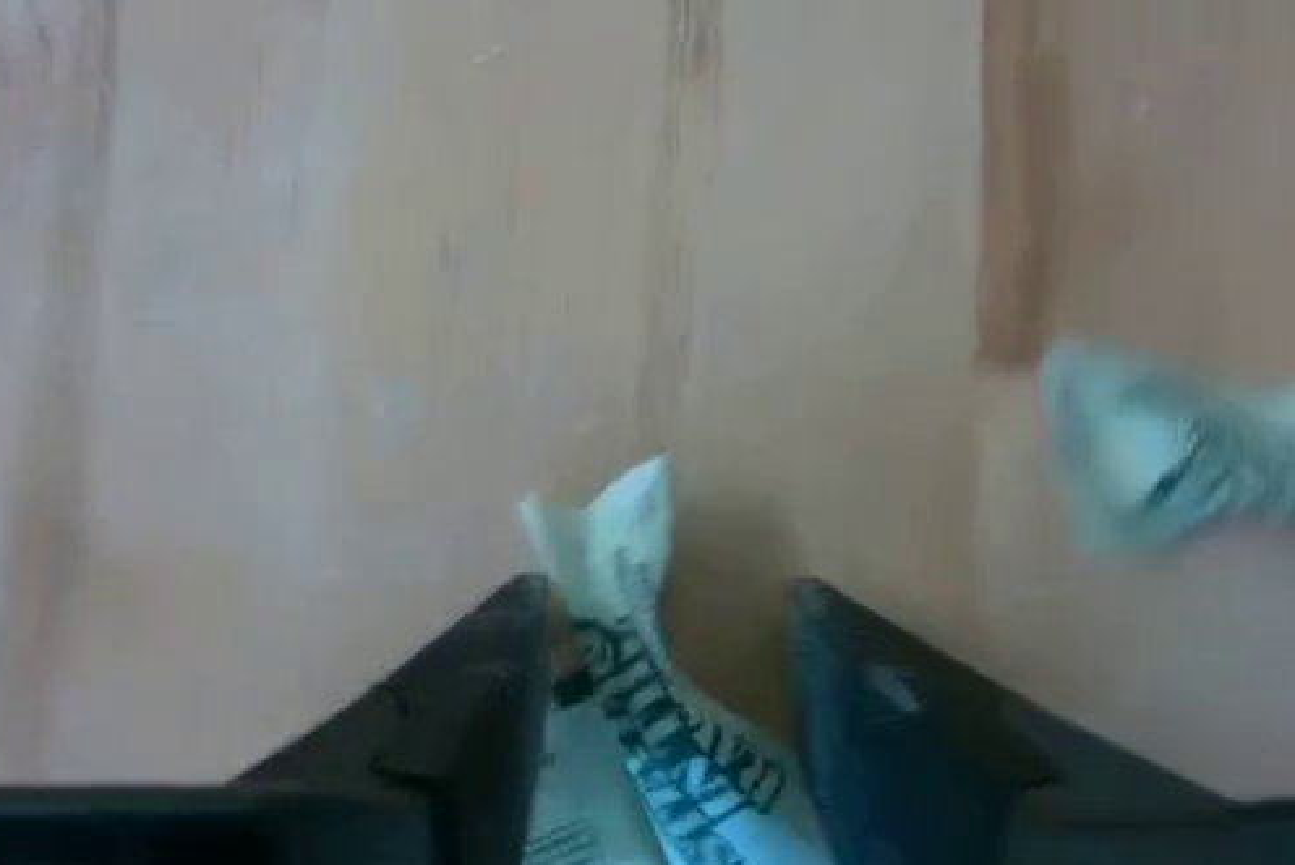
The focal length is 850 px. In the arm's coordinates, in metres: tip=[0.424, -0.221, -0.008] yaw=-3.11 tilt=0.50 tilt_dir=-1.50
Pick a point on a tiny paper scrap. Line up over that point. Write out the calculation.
Tiny paper scrap: at (1186, 456)
Going straight down, the gripper lands at: (677, 625)
Gap right in the image ≈ 0.055 m
Gap up in the image ≈ 0.018 m
Image right, in the arm's axes = (cos(yaw), sin(yaw)) = (cos(-3.11), sin(-3.11)) = (-1.000, -0.032)
Image up, in the arm's axes = (-sin(yaw), cos(yaw)) = (0.032, -1.000)
Move = gap right · image right + gap up · image up = 0.055 · (-1.000, -0.032) + 0.018 · (0.032, -1.000) = (-0.054, -0.020) m
Goal = tip + move = (0.424, -0.221) + (-0.054, -0.020) = (0.370, -0.241) m
Length of the move = √((-0.054)² + (-0.020)²) = 0.058 m
Lined up before moving (within 0.02 m)? 0.058 ≥ 0.02, so no
